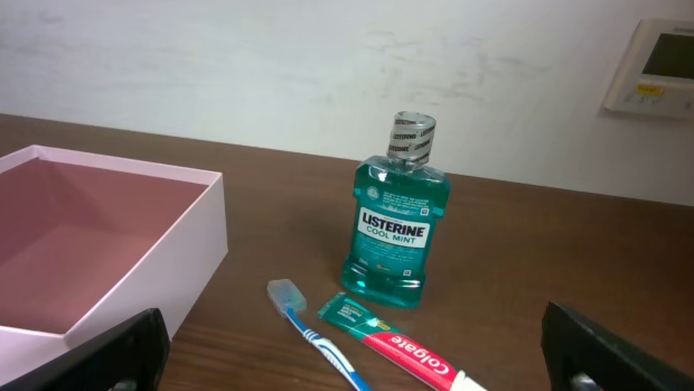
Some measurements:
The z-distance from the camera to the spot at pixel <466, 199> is 54.7 centimetres.
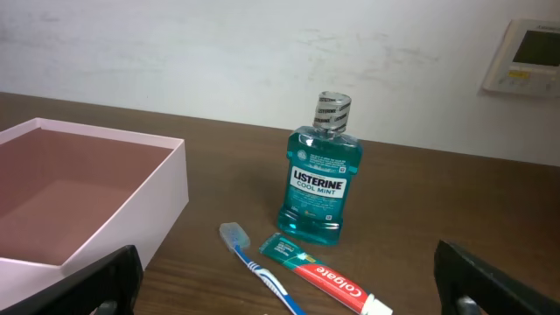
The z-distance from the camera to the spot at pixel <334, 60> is 55.6 centimetres.
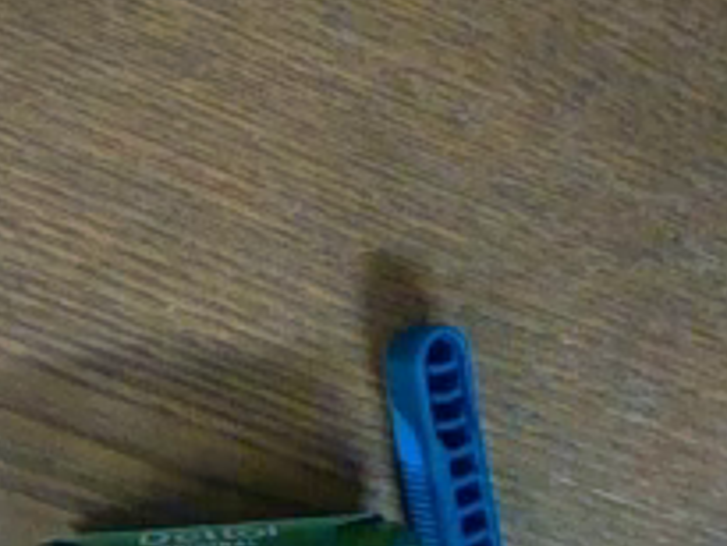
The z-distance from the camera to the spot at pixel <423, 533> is 18.2 centimetres.
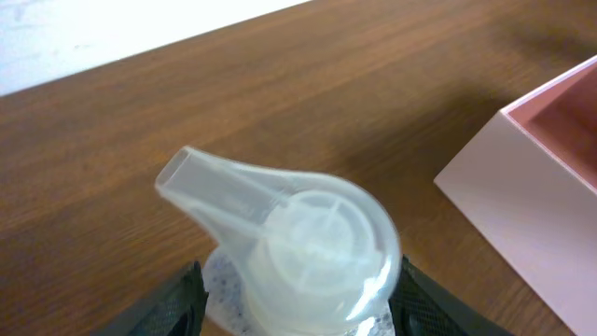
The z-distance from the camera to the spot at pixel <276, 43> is 35.8 centimetres.
